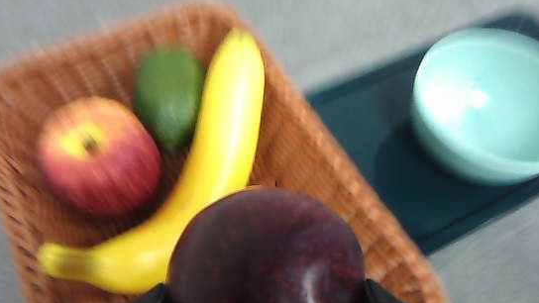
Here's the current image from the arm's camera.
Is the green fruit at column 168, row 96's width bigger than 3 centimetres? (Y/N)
Y
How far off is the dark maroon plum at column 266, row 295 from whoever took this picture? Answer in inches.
4.0
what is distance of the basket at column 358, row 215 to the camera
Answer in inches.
10.6
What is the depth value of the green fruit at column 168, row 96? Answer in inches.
11.9
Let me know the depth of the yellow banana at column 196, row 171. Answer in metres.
0.283
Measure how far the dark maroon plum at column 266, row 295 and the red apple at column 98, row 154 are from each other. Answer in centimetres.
19.1
